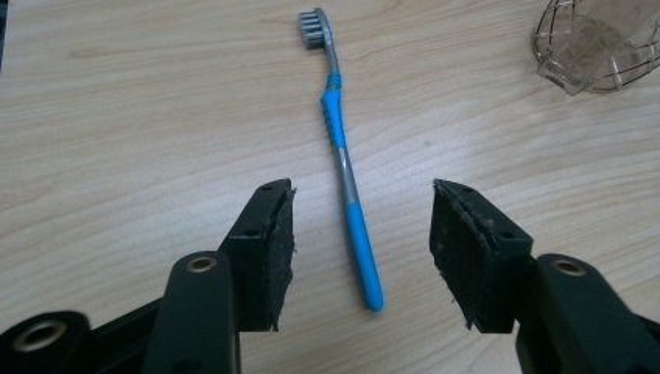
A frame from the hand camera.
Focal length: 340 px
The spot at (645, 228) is 0 centimeters above the work surface.
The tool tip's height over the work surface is 5 centimeters.
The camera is 16 centimeters above the work surface.
